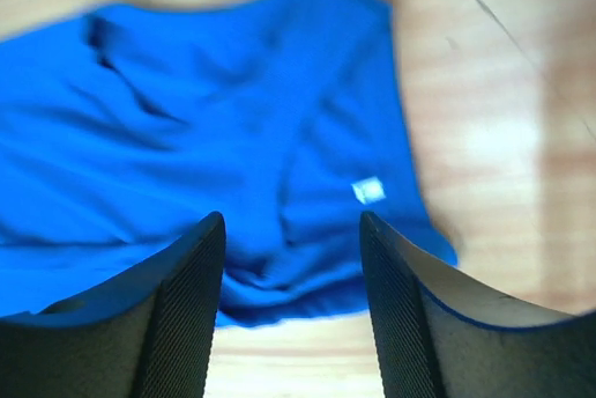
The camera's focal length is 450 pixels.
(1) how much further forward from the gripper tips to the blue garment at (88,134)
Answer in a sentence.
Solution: The fingertips would draw even with the blue garment at (88,134) after a forward move of 0.143 meters.
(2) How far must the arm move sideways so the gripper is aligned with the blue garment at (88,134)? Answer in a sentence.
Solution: The left-right offset of the blue garment at (88,134) with respect to the end effector is 0.150 meters to the left.
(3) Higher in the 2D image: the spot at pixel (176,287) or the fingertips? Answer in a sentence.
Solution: The fingertips are higher in the 2D image.
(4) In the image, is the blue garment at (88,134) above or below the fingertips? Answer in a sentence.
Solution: The blue garment at (88,134) appears above the fingertips in the image.
